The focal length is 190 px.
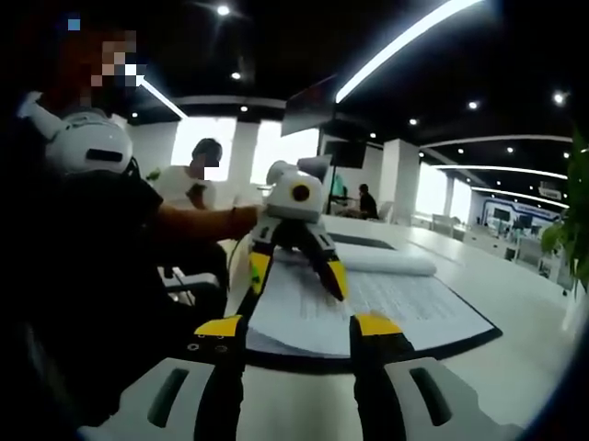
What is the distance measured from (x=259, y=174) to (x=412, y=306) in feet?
15.509

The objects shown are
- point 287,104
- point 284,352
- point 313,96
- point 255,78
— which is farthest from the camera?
point 255,78

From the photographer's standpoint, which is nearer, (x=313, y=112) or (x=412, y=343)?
(x=412, y=343)

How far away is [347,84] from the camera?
216.0 centimetres

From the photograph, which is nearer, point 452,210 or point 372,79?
point 372,79

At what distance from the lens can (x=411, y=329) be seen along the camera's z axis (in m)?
0.159

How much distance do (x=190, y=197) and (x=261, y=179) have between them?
12.087 feet

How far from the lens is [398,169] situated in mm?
3967

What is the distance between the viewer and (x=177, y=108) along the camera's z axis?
326.3cm

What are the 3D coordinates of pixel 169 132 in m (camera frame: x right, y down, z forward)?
(-3.323, -2.509, 3.876)

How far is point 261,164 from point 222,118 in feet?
5.439

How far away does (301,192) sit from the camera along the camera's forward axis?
0.261 m

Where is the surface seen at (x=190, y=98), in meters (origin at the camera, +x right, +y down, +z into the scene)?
(-2.356, -2.867, 3.133)

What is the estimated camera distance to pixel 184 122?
3.925 metres

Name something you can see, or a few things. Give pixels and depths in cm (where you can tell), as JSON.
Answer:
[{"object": "roll", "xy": [387, 261], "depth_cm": 31.8}, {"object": "black cover", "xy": [467, 344]}, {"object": "raised page", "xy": [294, 317], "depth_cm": 17.4}]

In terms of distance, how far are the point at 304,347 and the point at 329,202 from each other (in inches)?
84.44

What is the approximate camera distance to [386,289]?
0.249 meters

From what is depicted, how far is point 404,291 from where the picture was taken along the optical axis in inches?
9.66
